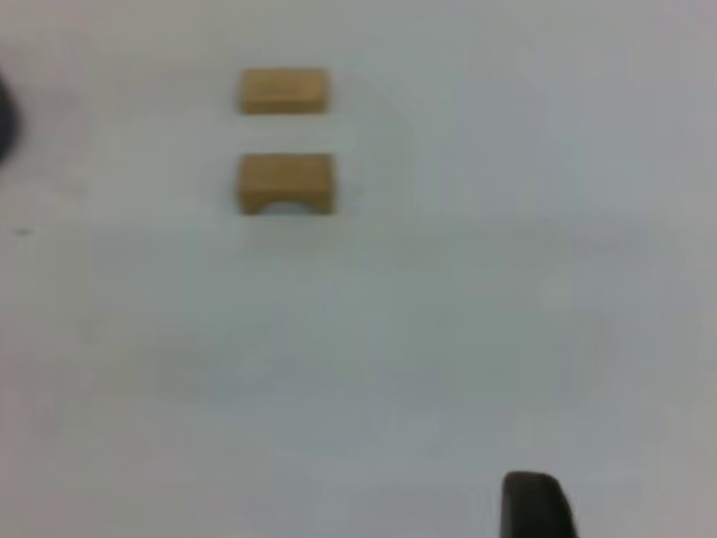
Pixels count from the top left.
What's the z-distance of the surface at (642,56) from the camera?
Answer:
628 mm
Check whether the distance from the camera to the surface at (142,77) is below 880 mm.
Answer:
yes
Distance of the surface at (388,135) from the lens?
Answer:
598 mm
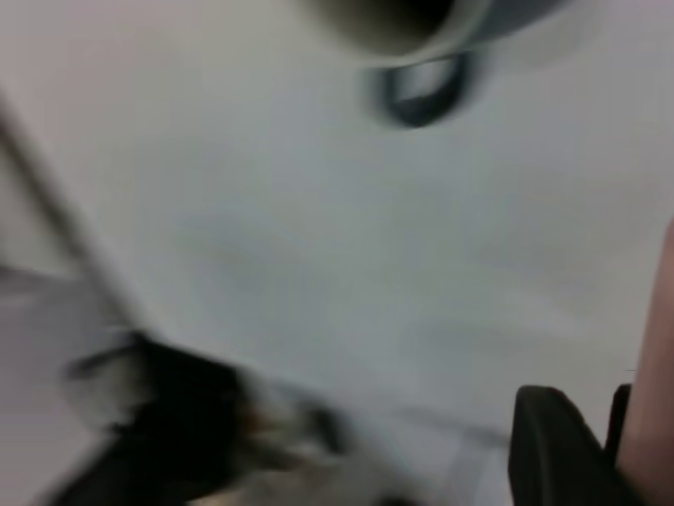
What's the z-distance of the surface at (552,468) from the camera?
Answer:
94 mm
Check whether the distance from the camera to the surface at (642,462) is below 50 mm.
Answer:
no
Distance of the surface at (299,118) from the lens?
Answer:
368 mm
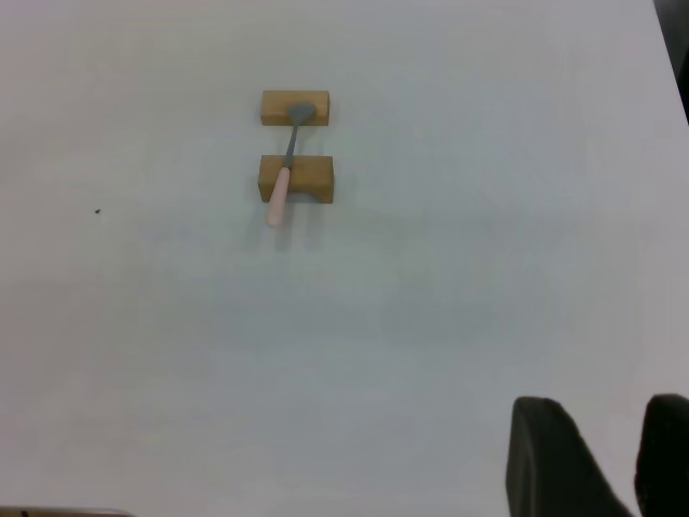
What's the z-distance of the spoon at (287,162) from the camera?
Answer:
547 mm
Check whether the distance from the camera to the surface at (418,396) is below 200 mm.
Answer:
no
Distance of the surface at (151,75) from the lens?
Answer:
642 mm
